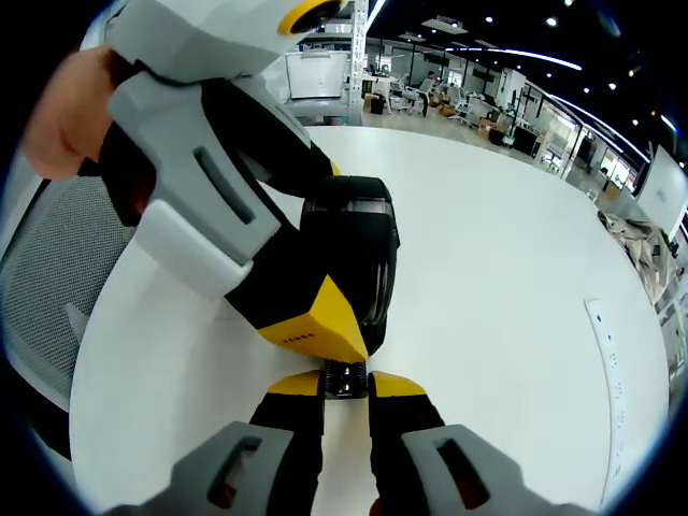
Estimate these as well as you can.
depth from camera for pixel 495,274
Give it in centimetres. Just the number.
Answer: 18.1
Compare the depth of pixel 410,213 and pixel 533,187; which is closer to the camera?
Answer: pixel 410,213
Need the farther of pixel 253,81 and pixel 168,291 from the camera.
Answer: pixel 168,291
Depth to pixel 467,228, please. Give it in centimetres. Just the number.
Answer: 22.1
what is distance of pixel 387,191 to the camera
Give it in centimetres. Just the number.
Answer: 9.6
